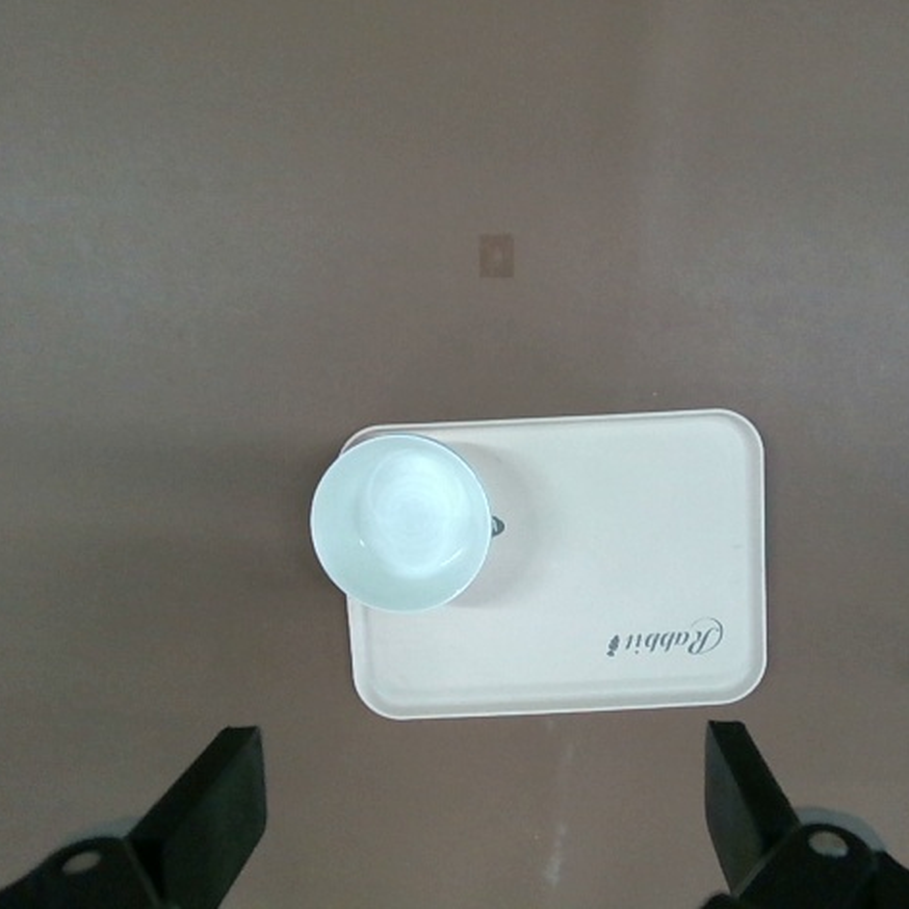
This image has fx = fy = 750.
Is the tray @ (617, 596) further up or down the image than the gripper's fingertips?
The tray @ (617, 596) is further up in the image.
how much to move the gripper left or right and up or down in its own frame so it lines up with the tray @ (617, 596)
Move 7.0 cm right and 7.5 cm down.
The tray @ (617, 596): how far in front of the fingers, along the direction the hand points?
The tray @ (617, 596): 38.1 cm.
